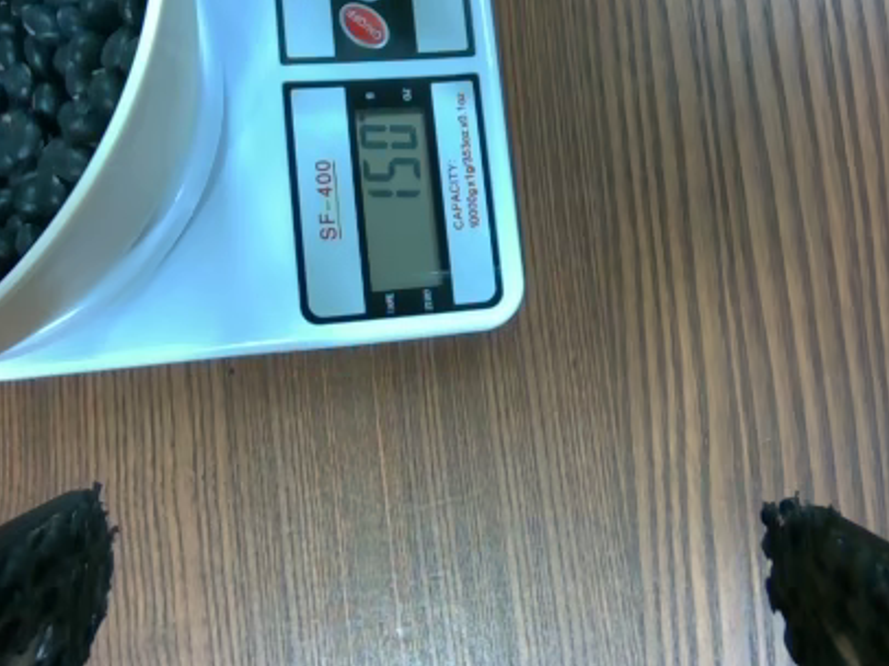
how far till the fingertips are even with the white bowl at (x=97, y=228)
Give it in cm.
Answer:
about 4.5 cm
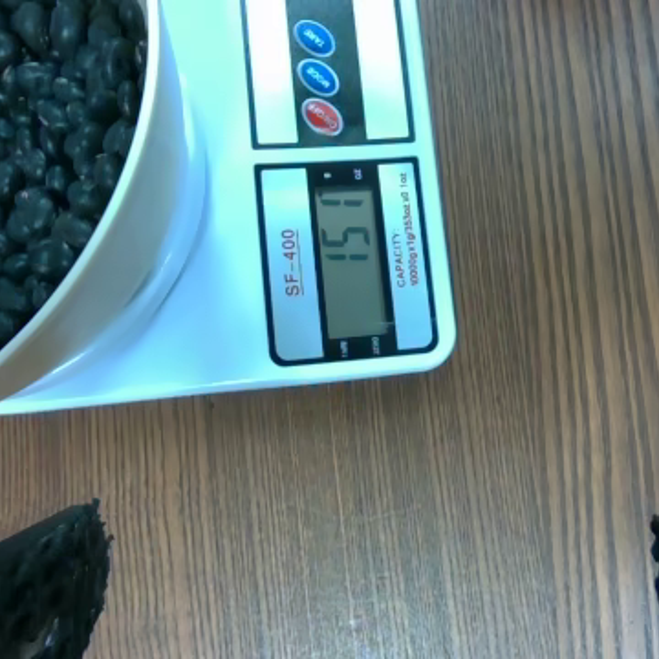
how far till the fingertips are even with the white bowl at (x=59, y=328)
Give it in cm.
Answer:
about 3.7 cm
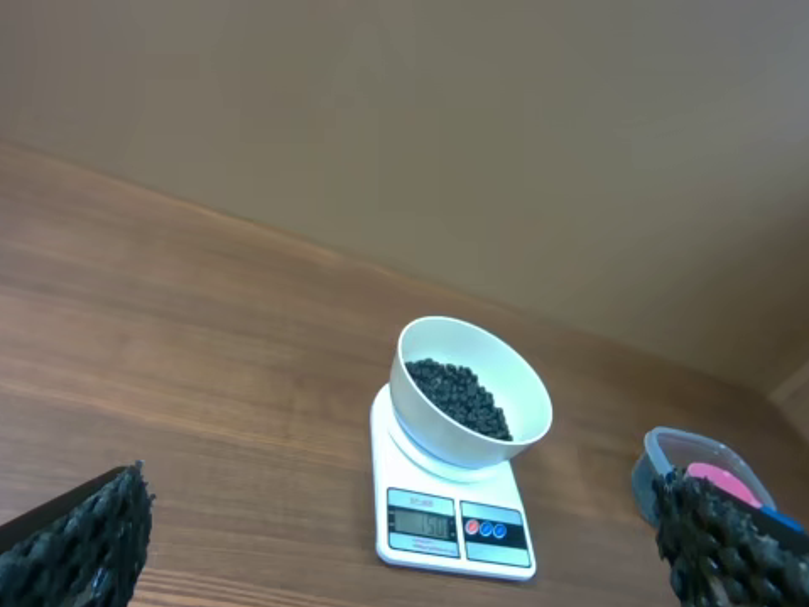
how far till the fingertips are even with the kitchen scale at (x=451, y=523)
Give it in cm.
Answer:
about 28.0 cm
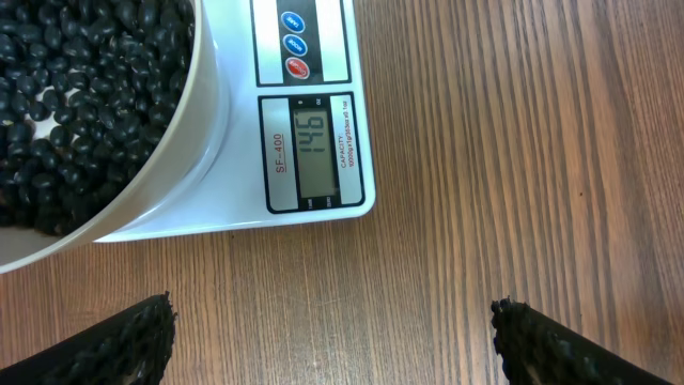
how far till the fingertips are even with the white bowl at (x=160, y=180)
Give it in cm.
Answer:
about 4.5 cm
